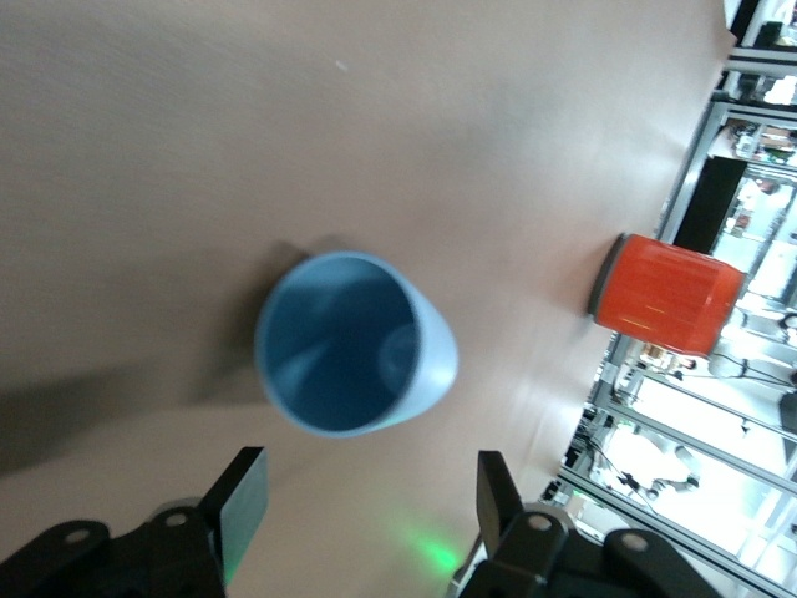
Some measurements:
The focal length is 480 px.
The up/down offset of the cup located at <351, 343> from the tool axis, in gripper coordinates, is 1.2 inches up.
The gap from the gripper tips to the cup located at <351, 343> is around 4.8 inches.
